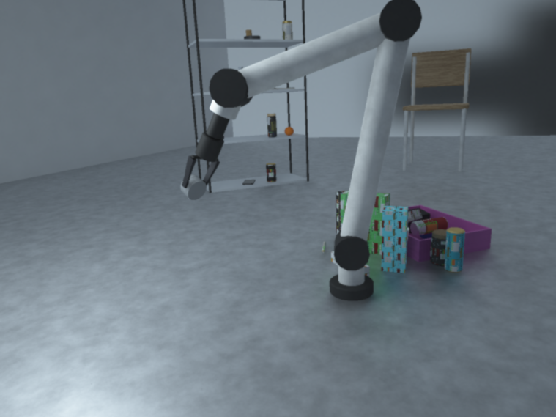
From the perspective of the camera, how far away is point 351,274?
3.911 ft

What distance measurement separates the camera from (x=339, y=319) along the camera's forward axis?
1.089 meters

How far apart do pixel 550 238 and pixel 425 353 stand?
994 mm

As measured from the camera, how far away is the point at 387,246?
4.440ft

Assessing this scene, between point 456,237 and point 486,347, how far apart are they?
43.6 centimetres

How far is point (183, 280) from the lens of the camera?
4.532ft

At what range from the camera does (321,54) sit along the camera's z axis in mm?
1053

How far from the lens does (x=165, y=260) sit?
1.566m

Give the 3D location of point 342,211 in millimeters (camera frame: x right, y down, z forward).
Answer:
(232, 11, 1554)

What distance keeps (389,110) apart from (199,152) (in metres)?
0.506

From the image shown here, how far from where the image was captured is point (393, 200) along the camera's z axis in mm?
2300

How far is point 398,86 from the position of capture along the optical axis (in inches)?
42.33

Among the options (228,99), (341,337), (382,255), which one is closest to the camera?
(341,337)

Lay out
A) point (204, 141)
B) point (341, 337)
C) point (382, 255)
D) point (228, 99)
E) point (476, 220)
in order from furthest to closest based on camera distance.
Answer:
point (476, 220) > point (382, 255) > point (204, 141) > point (228, 99) > point (341, 337)

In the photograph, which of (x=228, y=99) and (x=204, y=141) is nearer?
(x=228, y=99)

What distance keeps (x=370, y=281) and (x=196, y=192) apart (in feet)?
1.818

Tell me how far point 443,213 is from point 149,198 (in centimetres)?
169.3

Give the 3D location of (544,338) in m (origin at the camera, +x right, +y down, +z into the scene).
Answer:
(0.601, 0.292, 0.966)

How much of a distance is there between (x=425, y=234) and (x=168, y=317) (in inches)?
39.10

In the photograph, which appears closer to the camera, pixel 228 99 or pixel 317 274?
pixel 228 99

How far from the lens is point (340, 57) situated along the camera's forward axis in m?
1.063

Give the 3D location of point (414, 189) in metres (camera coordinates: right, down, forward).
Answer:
(0.804, -0.112, 2.542)

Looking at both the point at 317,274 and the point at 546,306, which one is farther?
the point at 317,274
